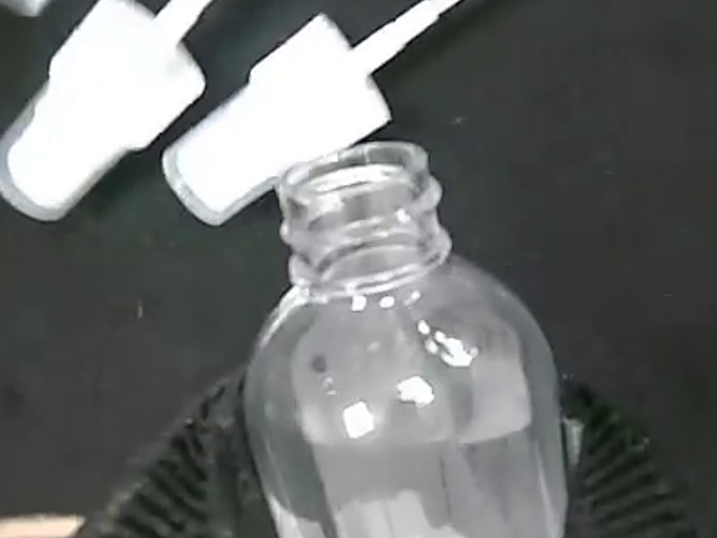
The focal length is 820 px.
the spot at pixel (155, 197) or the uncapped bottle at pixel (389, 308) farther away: the spot at pixel (155, 197)
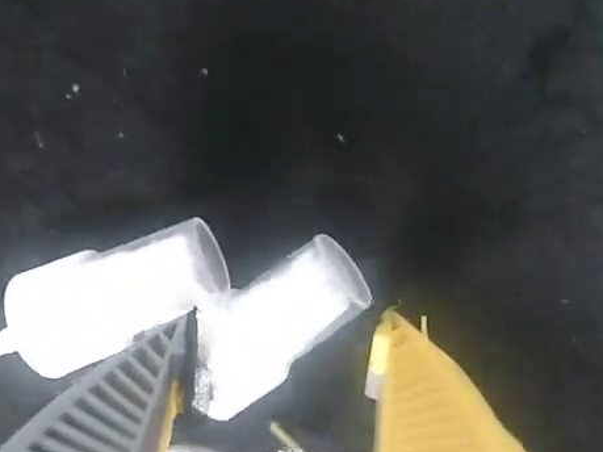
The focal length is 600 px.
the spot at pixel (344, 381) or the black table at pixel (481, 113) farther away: the spot at pixel (344, 381)
